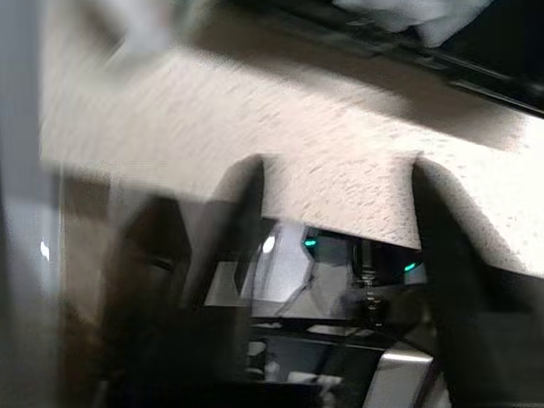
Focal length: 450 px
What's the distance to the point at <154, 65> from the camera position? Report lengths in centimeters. 27.8 cm
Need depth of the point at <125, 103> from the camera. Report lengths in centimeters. 29.2 cm
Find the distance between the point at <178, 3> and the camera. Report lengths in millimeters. 258 mm
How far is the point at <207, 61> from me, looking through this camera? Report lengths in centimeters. 27.6 cm
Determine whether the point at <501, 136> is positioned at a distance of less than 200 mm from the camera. no
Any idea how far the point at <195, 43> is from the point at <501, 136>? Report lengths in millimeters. 215 mm
